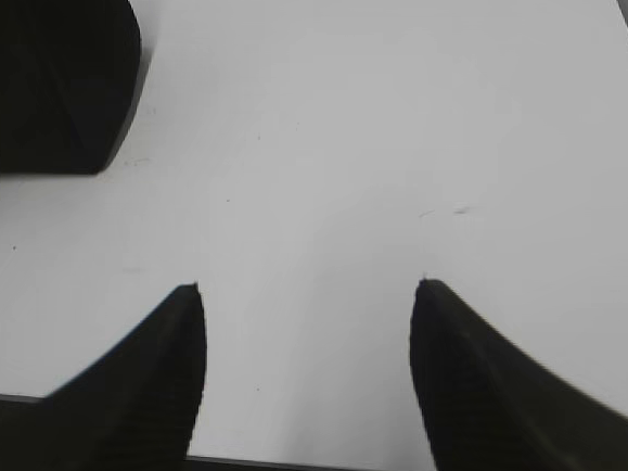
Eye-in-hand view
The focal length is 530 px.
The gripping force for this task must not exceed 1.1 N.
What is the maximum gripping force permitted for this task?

1.1 N

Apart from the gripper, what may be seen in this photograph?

A marked white surface and a black object

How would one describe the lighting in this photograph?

The lighting is soft and fairly even, although the darkest areas show little detail.

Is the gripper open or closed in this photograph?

The gripper is open, with a clear gap between its two fingers.

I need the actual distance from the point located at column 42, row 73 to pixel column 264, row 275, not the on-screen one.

The point located at column 42, row 73 and pixel column 264, row 275 are 19.1 centimetres apart.

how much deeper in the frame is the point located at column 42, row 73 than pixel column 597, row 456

Subtracting the depth of pixel column 597, row 456 from that of the point located at column 42, row 73 gives 27.5 centimetres.

